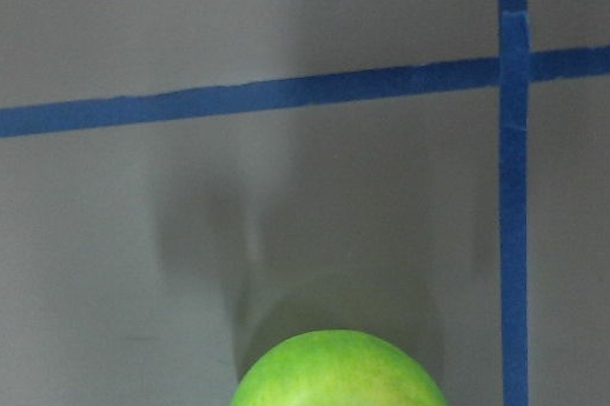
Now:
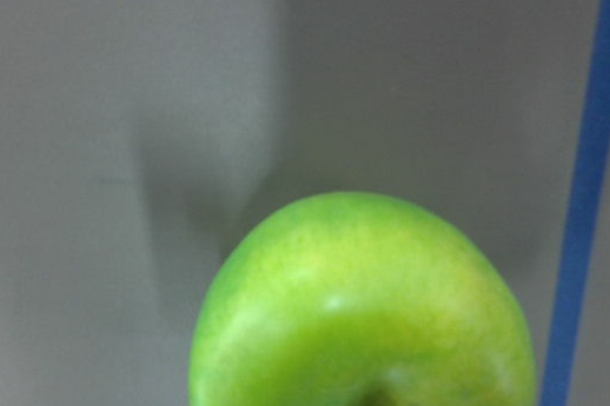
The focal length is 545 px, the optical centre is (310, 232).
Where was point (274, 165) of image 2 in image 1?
[266, 324]
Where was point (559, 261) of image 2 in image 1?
[510, 385]
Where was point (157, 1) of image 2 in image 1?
[167, 212]
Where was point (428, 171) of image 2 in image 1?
[390, 320]
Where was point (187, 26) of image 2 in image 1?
[191, 227]
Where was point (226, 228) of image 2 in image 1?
[230, 376]
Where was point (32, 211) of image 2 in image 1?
[74, 372]
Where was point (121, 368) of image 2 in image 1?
out of view
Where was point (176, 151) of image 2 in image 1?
[187, 319]
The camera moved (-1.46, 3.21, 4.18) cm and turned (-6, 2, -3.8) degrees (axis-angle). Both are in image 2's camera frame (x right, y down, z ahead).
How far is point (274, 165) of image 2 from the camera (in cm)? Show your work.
Same point in image 1: (266, 324)
Lens distortion: small
Without the rotation = (266, 324) rotated by (6, -2, 3.8) degrees = (243, 263)
Shift in y = 263 - 165 = 98 px
Pixels from centre = 263 - 232 = 31 px
Depth = (focal length * move down - pixels from centre * move ahead) / shift = (545 * 3.21 - 31 * 4.18) / 98 = (1749.45 - 129.58) / 98 = 1619.87 / 98 = 16.5 cm
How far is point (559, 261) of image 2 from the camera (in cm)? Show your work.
Same point in image 1: (510, 385)
Lens distortion: small
Without the rotation = (510, 385) rotated by (6, -2, 3.8) degrees = (476, 335)
Shift in x = 476 - 559 = -83 px
Pixels from centre = 476 - 310 = 166 px
Depth = (focal length * move right - pixels from centre * move ahead) / shift = (545 * (-1.46) - 166 * 4.18) / (-83) = (-795.7 - 693.88) / (-83) = -1489.58 / (-83) = 17.9 cm
